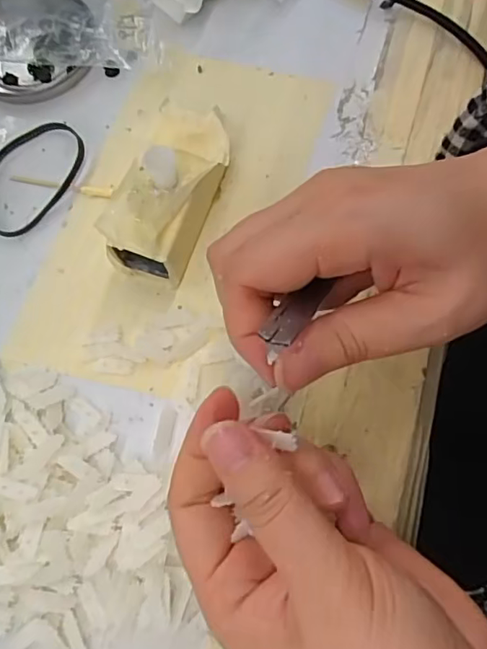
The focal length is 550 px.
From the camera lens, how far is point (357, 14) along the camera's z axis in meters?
0.318

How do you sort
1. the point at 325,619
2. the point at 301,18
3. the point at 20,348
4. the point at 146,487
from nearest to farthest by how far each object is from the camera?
the point at 325,619, the point at 146,487, the point at 20,348, the point at 301,18

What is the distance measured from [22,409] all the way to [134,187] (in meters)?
0.113

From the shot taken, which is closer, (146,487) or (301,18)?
(146,487)

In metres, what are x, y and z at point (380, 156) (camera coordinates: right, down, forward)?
(0.073, -0.091, 0.289)

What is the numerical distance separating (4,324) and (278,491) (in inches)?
6.98

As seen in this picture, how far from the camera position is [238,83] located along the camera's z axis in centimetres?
30.9

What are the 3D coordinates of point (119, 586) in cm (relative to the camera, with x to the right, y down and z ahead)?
(-5.1, 10.6, 23.3)

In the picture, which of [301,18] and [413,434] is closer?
[413,434]

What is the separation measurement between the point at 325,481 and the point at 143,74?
240 mm

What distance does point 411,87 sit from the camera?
0.298 metres

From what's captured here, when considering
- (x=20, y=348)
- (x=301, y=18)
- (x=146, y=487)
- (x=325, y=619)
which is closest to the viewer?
(x=325, y=619)

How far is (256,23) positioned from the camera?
325 millimetres

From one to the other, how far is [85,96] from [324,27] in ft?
0.478

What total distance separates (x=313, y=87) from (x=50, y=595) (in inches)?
11.07

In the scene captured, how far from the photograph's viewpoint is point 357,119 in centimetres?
29.7

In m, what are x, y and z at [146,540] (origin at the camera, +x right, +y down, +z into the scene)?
(-0.039, 0.086, 0.231)

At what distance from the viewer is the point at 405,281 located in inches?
7.19

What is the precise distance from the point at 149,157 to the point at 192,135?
0.095 ft

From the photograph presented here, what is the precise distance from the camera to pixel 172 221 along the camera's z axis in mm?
249

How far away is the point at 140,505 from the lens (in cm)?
23.8

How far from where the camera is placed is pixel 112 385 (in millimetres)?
263
